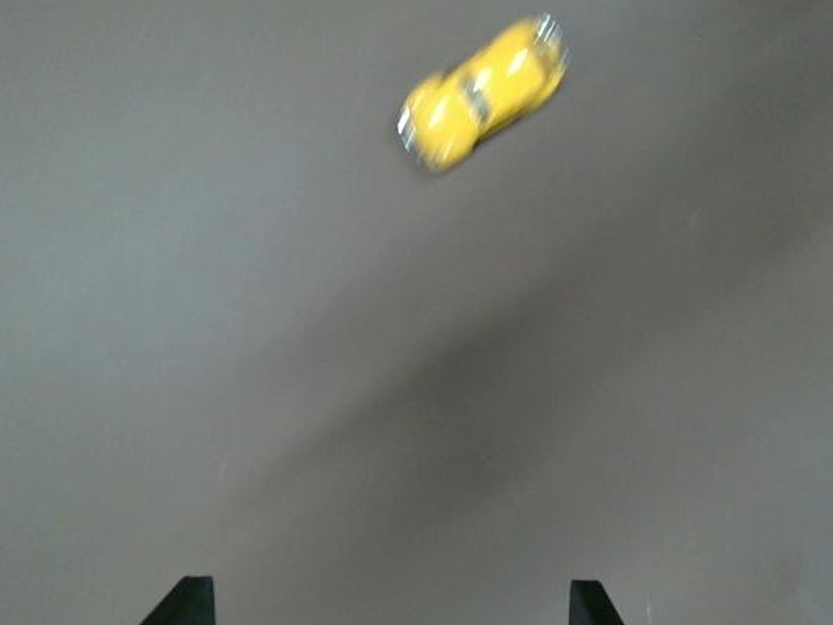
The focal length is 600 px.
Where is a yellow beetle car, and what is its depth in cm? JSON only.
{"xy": [467, 101], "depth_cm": 35.8}
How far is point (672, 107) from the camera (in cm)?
41.2
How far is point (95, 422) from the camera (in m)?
0.367
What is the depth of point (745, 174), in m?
0.432
